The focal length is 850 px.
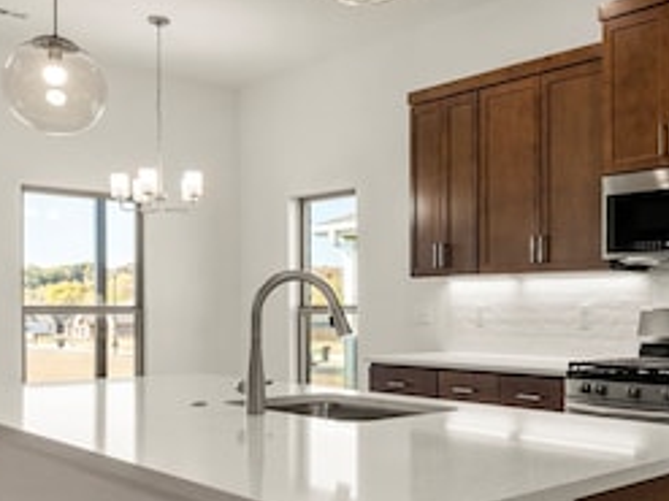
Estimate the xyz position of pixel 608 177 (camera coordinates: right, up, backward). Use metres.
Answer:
(1.28, 0.35, -3.84)

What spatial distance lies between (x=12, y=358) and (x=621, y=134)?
179 inches

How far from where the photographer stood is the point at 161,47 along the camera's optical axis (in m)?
6.52

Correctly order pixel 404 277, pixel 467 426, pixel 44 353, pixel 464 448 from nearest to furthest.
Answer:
pixel 464 448
pixel 467 426
pixel 404 277
pixel 44 353

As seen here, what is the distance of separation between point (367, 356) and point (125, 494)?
379cm

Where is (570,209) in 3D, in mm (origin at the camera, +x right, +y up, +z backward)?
(1192, 209, -4187)

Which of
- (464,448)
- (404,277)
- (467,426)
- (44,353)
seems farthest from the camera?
(44,353)

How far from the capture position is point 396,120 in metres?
5.82

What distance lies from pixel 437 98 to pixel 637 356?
1.98m

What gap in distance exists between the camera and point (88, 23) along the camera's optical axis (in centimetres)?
601

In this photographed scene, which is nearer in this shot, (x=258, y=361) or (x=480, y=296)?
(x=258, y=361)

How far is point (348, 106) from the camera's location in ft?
20.7

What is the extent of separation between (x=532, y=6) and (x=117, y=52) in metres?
3.21

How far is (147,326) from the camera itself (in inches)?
277

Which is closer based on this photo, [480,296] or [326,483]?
[326,483]

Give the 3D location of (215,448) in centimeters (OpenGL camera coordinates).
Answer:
(-23, -40, -180)

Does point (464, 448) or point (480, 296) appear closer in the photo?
point (464, 448)

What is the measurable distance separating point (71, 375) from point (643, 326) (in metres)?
4.44

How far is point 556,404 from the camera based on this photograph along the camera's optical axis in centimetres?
376

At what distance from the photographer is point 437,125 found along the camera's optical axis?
508 centimetres

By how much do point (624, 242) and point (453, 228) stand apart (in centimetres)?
133

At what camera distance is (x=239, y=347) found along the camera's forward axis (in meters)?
7.38

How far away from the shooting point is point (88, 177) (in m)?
6.81
